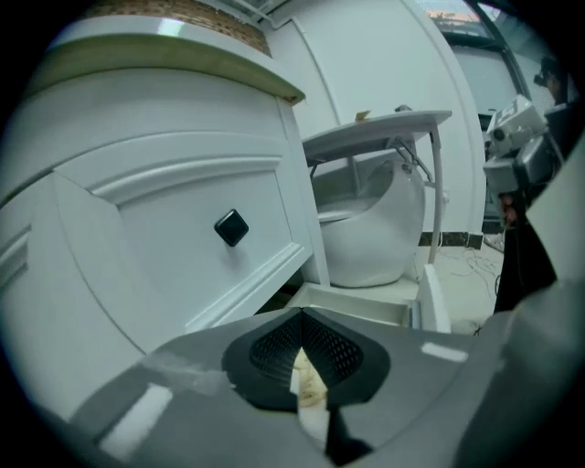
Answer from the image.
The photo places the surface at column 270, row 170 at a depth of 17.2 centimeters.
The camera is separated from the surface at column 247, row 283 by 15.1 centimeters.
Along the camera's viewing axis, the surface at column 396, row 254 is 53.8 centimeters out.
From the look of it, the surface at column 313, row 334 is 8.6 centimeters from the camera.
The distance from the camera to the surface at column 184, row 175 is 9.0 centimeters.
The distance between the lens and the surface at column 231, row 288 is 13.4 centimeters.
